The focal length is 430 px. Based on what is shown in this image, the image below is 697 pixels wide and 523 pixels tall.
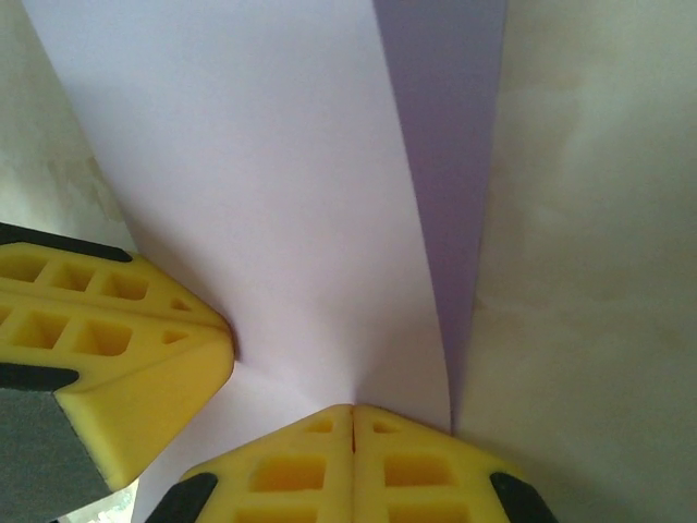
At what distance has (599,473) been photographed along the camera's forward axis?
0.065m

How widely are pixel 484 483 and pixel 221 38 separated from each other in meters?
0.094

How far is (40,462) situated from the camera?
0.286 ft

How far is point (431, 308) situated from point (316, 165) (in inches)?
1.37

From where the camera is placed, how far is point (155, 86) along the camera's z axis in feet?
0.347

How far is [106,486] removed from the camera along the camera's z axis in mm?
96

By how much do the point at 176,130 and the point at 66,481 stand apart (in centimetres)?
8.4

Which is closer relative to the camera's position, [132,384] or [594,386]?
[594,386]

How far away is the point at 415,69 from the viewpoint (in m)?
0.066

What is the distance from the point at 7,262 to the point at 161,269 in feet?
0.117

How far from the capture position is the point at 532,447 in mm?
71

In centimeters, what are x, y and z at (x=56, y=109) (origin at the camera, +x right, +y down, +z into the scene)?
(-10.3, -5.5, 14.9)

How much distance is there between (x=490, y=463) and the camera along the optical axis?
0.217ft

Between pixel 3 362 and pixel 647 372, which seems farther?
pixel 3 362

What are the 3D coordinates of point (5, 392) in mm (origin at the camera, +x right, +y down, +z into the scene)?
(-62, 23, 76)

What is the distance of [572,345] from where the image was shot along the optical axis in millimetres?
63
